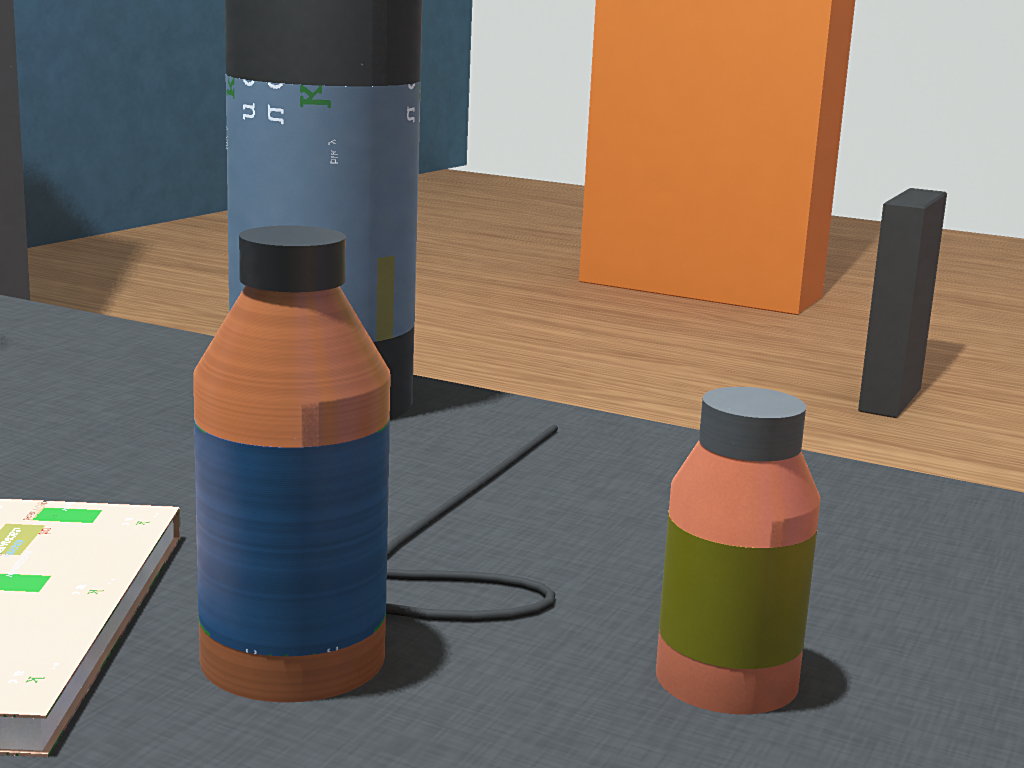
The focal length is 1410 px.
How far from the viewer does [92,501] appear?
55.1 centimetres

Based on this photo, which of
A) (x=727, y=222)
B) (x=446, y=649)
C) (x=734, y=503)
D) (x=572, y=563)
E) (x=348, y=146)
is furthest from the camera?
(x=727, y=222)

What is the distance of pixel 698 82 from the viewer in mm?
3482

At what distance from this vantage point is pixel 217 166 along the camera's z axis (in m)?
4.465

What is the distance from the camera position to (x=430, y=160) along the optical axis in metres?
5.516

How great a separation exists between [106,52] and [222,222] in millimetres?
624

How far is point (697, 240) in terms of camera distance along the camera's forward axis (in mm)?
3584

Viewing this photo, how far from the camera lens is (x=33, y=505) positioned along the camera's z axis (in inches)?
20.14

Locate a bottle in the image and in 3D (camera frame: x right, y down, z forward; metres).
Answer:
[291,478], at (-0.061, 0.026, 0.391)

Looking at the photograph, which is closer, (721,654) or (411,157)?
(721,654)

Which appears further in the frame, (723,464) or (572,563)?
(572,563)

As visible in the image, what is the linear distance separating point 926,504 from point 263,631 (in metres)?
0.307

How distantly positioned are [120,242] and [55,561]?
12.083ft

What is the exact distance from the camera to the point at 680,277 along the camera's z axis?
362.9cm

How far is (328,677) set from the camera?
41.3cm

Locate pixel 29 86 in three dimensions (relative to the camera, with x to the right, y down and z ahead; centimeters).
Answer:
(-129.4, -79.8, 377.0)

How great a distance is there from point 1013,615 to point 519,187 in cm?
484.3

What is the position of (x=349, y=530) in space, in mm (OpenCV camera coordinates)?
(-47, 42, 403)
